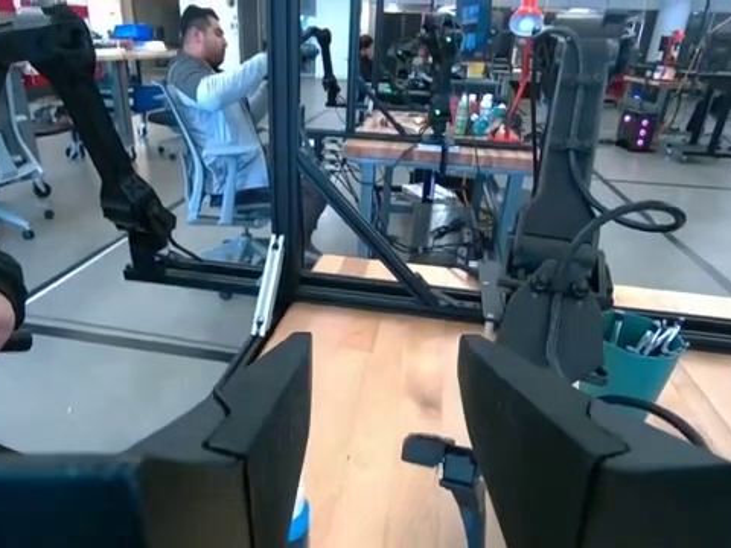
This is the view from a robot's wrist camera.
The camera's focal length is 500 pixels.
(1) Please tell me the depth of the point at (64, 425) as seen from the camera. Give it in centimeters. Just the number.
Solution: 162.4
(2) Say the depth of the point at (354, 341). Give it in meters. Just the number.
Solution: 0.680
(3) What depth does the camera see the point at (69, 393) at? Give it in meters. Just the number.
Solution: 1.766
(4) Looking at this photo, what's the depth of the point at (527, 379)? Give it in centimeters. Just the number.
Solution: 8.3
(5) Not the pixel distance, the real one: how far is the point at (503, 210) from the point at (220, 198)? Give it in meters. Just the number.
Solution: 1.181
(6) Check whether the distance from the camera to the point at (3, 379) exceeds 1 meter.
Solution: Yes.
